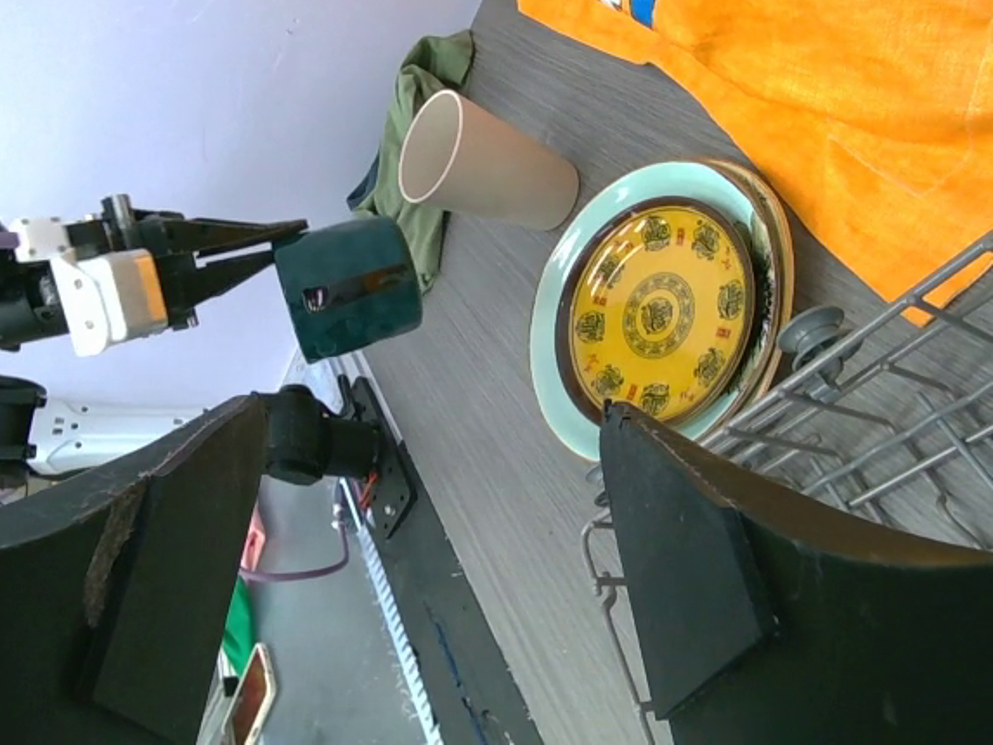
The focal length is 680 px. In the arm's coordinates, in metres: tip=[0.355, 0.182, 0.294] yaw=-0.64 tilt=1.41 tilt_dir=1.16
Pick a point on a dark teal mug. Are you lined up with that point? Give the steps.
Dark teal mug: pixel (347, 272)
Going straight down, the gripper lands at: (938, 516)
Gap right in the picture: about -0.222 m
Gap up in the picture: about 0.159 m
Picture right, in the arm's axes = (cos(yaw), sin(yaw)) = (cos(-0.64), sin(-0.64)) = (0.802, -0.597)
Picture up, in the arm's axes = (-sin(yaw), cos(yaw)) = (0.597, 0.802)
Move = gap right * picture right + gap up * picture up = -0.222 * (0.802, -0.597) + 0.159 * (0.597, 0.802) = (-0.083, 0.260) m
Target = tip + move = (0.355, 0.182) + (-0.083, 0.260) = (0.272, 0.442) m
Length of the move = sqrt((-0.083)^2 + 0.260^2) = 0.273 m
Lined up (within 0.02 m)? 0.273 >= 0.02, so no
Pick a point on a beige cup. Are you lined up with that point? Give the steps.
Beige cup: pixel (467, 163)
Going straight down, the gripper lands at: (938, 516)
Gap right in the picture: about -0.193 m
Gap up in the picture: about 0.258 m
Picture right, in the arm's axes = (cos(yaw), sin(yaw)) = (cos(-0.64), sin(-0.64)) = (0.802, -0.597)
Picture up, in the arm's axes = (-sin(yaw), cos(yaw)) = (0.597, 0.802)
Move = gap right * picture right + gap up * picture up = -0.193 * (0.802, -0.597) + 0.258 * (0.597, 0.802) = (-0.001, 0.322) m
Target = tip + move = (0.355, 0.182) + (-0.001, 0.322) = (0.354, 0.504) m
Length of the move = sqrt((-0.001)^2 + 0.322^2) = 0.322 m
Lined up (within 0.02 m)? 0.322 >= 0.02, so no
